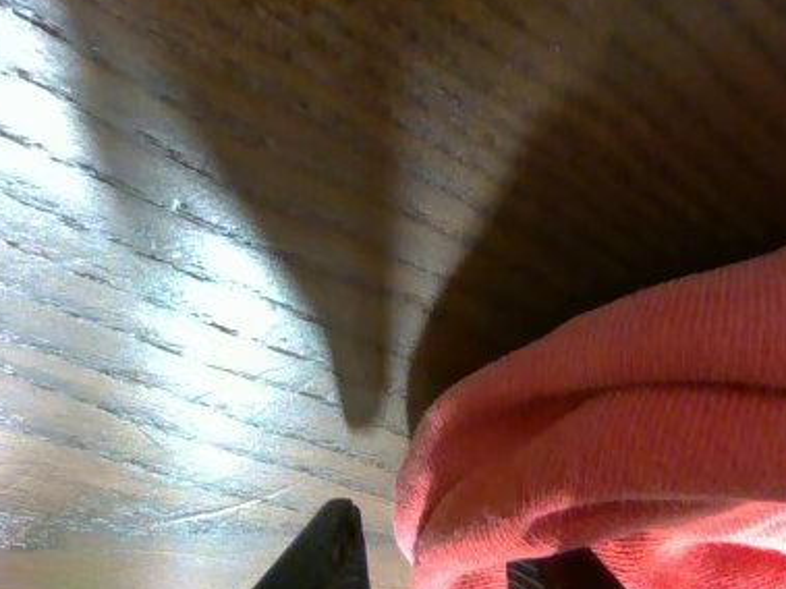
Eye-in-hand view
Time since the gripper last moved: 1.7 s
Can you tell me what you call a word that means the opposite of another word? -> An antonym
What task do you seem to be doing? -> Handling or folding fabric
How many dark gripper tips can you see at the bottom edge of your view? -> Two
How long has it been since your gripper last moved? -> 1.7 s
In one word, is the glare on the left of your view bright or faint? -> Bright
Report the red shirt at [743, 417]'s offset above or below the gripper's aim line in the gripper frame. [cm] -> up by 3.0 cm
